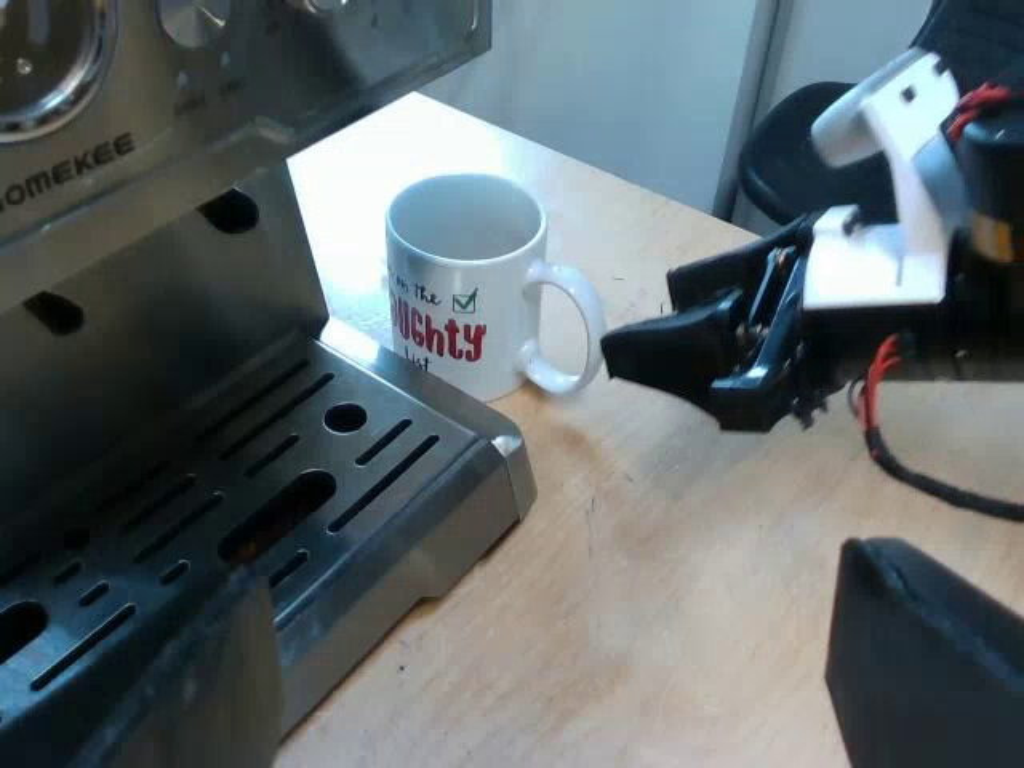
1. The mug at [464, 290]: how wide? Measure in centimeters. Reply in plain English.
The estimated width of the mug at [464, 290] is 10 centimetres.
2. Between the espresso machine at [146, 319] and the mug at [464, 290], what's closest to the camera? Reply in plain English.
Of the espresso machine at [146, 319] and the mug at [464, 290], the one in front from the camera's view is the espresso machine.
